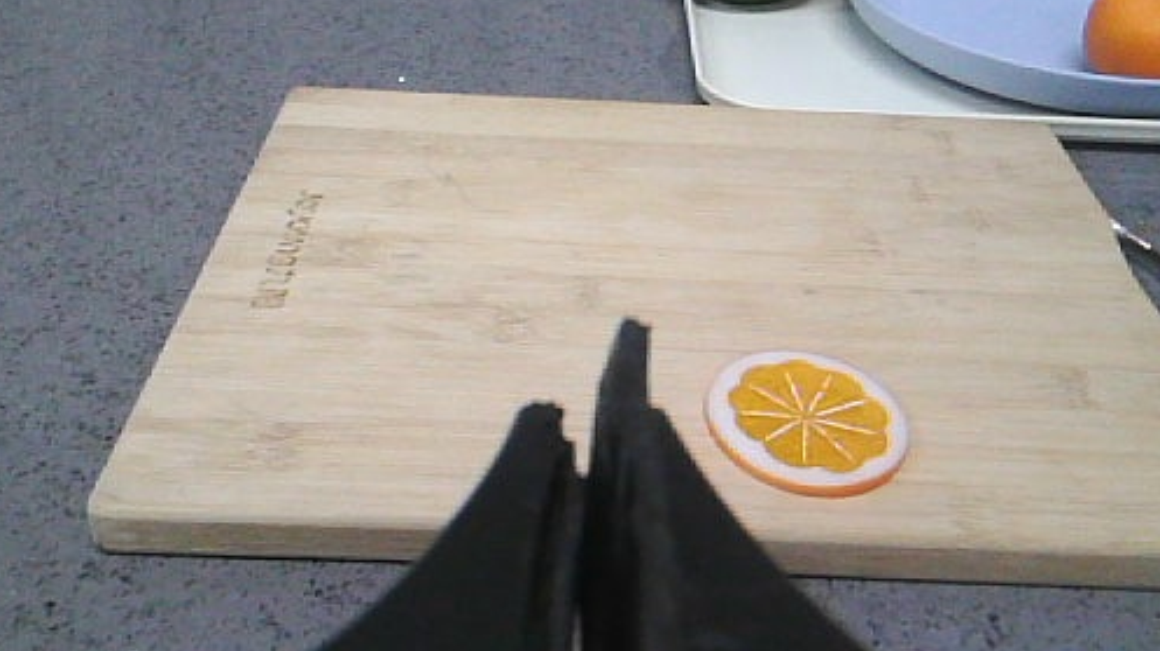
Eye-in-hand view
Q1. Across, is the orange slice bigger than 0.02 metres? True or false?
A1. True

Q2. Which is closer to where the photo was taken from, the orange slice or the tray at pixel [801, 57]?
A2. The orange slice

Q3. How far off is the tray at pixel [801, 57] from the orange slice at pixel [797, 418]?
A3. Approximately 0.286 metres

